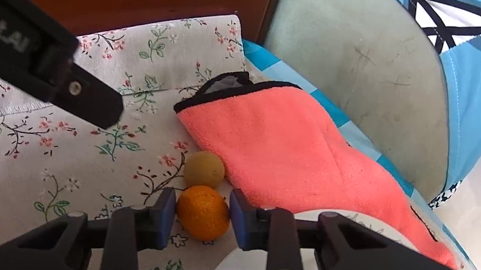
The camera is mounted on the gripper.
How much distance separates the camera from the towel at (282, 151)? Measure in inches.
7.8 inches

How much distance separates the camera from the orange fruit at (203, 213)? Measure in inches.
5.3 inches

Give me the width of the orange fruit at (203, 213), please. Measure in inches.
0.9 inches

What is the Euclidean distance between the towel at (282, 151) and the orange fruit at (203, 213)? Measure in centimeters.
8.8 centimeters

